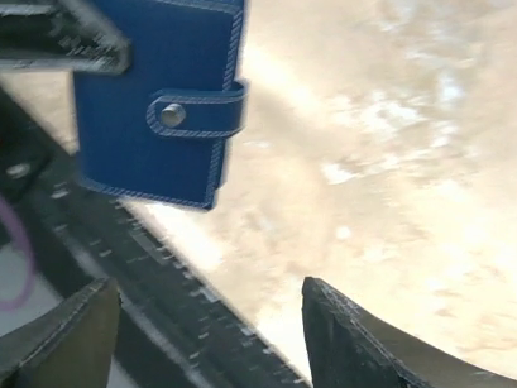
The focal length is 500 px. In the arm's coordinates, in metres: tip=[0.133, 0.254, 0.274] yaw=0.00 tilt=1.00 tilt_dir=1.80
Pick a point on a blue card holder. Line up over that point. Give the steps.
Blue card holder: pixel (156, 124)
Spot straight below the gripper: (319, 277)
Offset right in the image ≈ -0.048 m
Offset up in the image ≈ 0.073 m
Image right, in the arm's axes = (cos(yaw), sin(yaw)) = (cos(0.00), sin(0.00)) = (1.000, 0.000)
Image up, in the arm's axes = (-sin(yaw), cos(yaw)) = (0.000, 1.000)
Move = offset right × image right + offset up × image up = -0.048 × (1.000, 0.000) + 0.073 × (0.000, 1.000) = (-0.048, 0.073) m
Goal = tip + move = (0.133, 0.254) + (-0.048, 0.073) = (0.085, 0.327) m
Distance to move = √((-0.048)² + 0.073²) = 0.087 m
Lined up already (within 0.02 m)? 0.087 ≥ 0.02, so no
